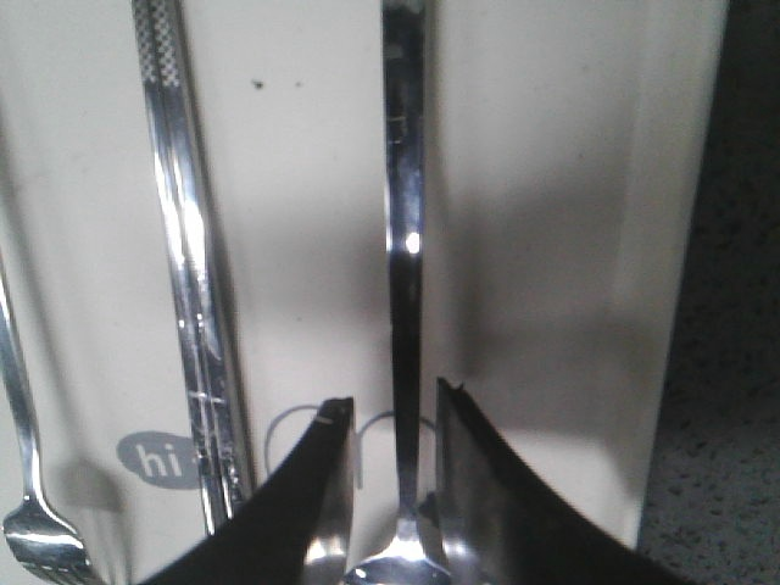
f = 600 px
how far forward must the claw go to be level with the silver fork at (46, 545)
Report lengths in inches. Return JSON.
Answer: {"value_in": 1}
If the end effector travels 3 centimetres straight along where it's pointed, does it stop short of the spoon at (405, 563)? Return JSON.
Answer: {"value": false}
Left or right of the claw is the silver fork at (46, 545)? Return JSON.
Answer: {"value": "left"}
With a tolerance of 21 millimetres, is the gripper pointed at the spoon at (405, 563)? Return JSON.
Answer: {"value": false}
